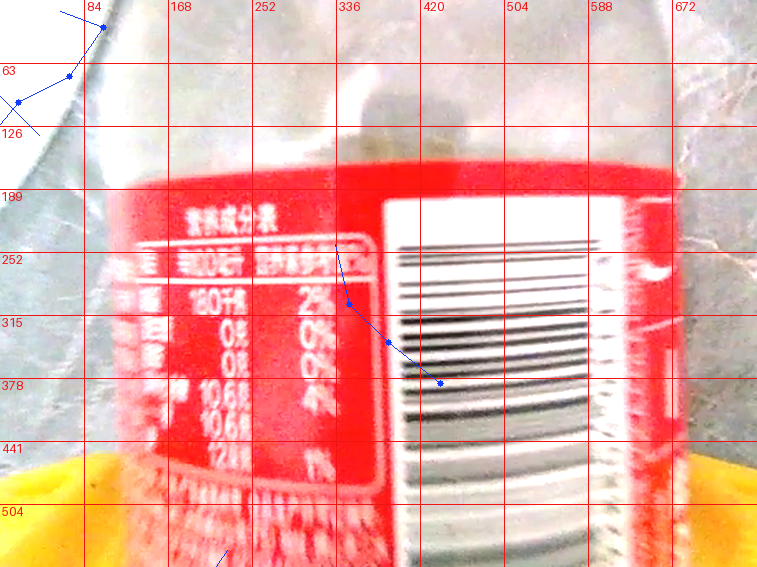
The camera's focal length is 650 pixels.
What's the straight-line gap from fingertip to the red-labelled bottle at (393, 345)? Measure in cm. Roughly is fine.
The red-labelled bottle at (393, 345) is 5 cm away.
